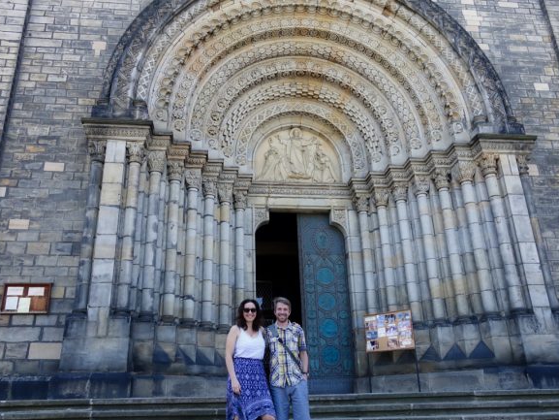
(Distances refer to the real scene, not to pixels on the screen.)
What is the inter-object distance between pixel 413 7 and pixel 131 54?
591 cm

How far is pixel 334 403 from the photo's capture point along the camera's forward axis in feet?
21.0

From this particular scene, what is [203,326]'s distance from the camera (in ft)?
29.2

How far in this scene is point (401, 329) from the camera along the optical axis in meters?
8.86

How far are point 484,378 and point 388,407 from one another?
300 centimetres

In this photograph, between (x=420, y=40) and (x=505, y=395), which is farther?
(x=420, y=40)

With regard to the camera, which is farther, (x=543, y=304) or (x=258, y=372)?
(x=543, y=304)

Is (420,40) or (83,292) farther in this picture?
(420,40)

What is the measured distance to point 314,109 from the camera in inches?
469

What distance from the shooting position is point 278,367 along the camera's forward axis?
4199mm

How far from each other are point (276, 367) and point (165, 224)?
5.30m

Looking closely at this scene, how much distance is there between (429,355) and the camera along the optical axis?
30.5 ft

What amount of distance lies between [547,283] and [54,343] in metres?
8.25

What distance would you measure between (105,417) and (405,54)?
356 inches

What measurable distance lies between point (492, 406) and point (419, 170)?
5.27 metres

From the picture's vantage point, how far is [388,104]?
11286 millimetres

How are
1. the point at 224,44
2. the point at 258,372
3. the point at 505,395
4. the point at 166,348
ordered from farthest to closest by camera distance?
the point at 224,44, the point at 166,348, the point at 505,395, the point at 258,372

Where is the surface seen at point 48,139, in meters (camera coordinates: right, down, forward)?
(-4.18, -1.28, 9.19)

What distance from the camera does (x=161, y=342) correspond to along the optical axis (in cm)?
806

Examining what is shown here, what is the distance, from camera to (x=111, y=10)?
10486 mm

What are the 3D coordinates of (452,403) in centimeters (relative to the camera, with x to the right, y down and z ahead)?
(217, 242, 634)

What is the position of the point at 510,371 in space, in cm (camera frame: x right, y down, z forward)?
(371, 259, 816)

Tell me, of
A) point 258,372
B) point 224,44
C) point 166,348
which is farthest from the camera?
point 224,44
